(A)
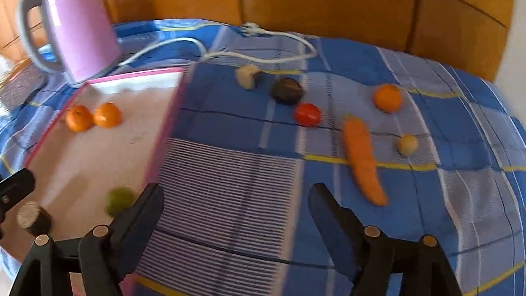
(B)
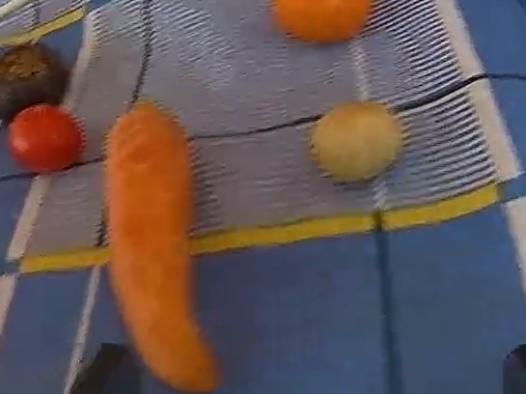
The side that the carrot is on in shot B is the left.
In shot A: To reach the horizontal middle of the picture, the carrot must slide left.
